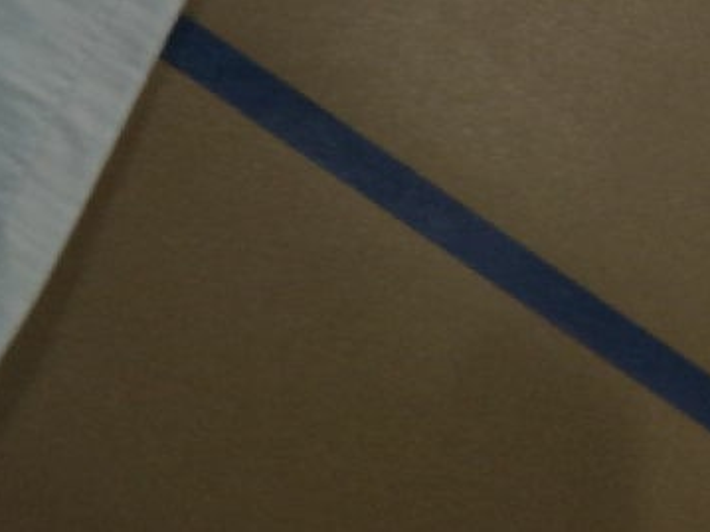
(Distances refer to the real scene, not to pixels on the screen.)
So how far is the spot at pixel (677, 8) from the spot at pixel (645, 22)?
0.9 cm
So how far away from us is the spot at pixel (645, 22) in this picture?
20.0 cm
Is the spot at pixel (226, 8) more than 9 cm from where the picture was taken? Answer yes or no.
Yes
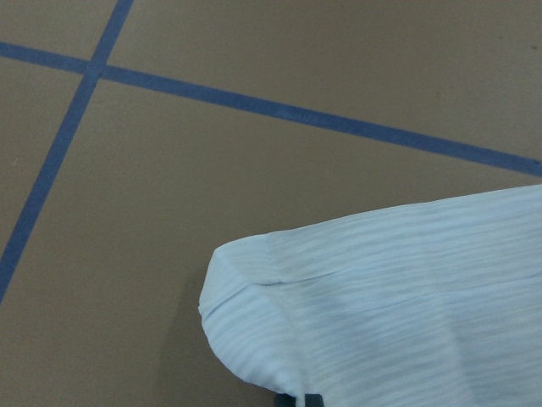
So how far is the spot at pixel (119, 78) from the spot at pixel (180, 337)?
15.6 cm
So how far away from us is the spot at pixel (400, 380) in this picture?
18.7 cm
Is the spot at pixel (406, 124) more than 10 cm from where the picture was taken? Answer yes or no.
Yes
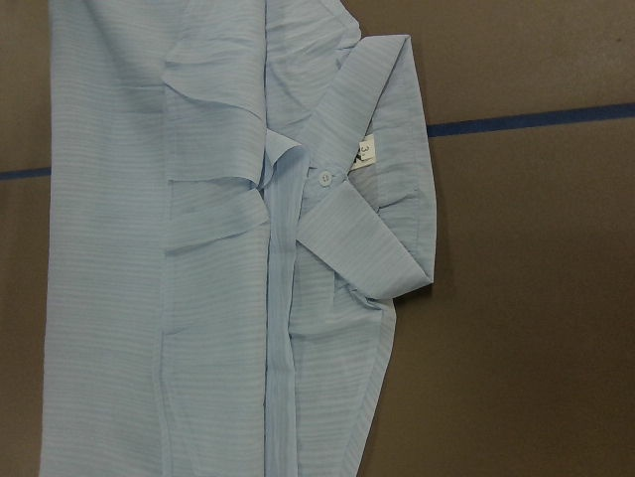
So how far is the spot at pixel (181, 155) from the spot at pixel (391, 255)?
22.3 cm
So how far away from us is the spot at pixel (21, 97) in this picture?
54.9 cm
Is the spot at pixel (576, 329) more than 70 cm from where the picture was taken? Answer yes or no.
No
